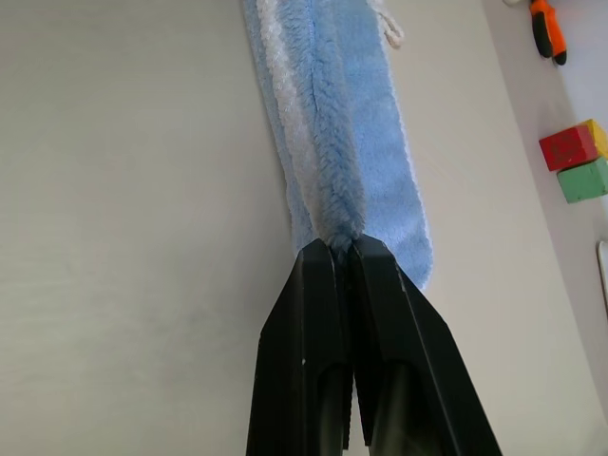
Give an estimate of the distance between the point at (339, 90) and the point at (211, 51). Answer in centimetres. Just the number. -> 12.2
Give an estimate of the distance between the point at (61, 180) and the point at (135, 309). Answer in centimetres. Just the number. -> 5.7
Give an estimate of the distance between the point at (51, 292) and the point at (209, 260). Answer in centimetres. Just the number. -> 6.0
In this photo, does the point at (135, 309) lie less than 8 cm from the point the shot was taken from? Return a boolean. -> false
